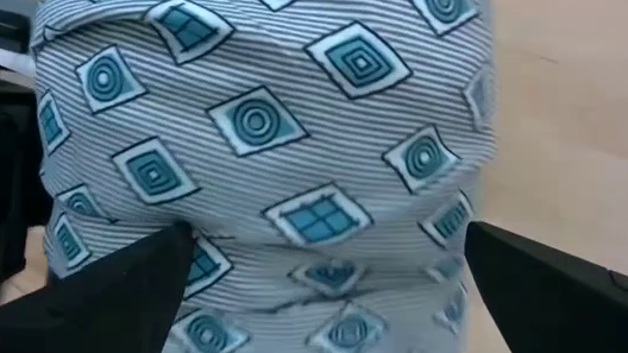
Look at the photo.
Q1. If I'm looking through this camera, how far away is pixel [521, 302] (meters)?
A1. About 0.086 meters.

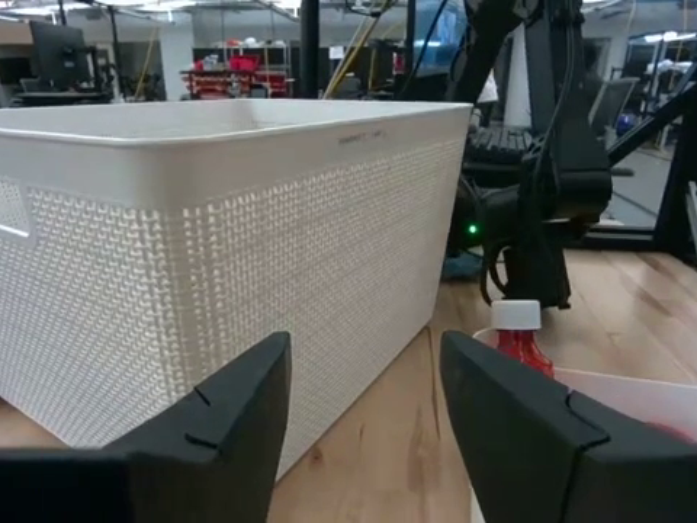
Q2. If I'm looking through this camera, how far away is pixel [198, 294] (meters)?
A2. About 0.183 meters.

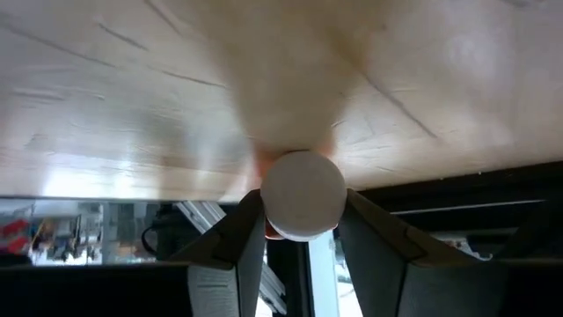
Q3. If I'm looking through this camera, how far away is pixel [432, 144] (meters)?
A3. About 0.111 meters.

